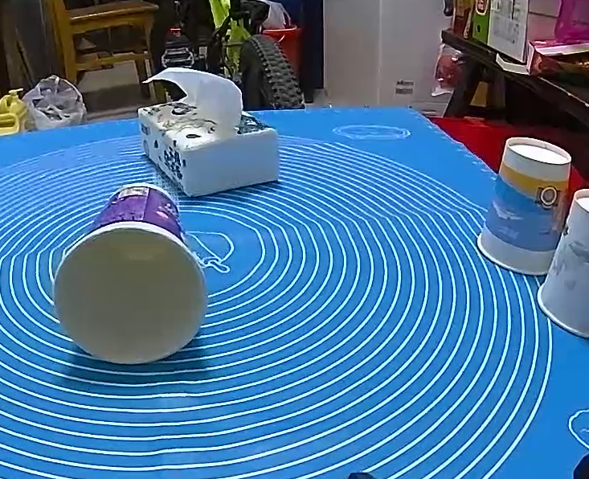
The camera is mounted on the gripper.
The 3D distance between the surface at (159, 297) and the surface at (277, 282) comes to 11 cm.
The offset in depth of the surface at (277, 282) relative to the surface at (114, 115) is -181 cm.
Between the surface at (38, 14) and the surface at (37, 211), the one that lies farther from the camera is the surface at (38, 14).
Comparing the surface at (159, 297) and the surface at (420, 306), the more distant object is the surface at (420, 306).
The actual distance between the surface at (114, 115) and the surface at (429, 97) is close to 120 cm.
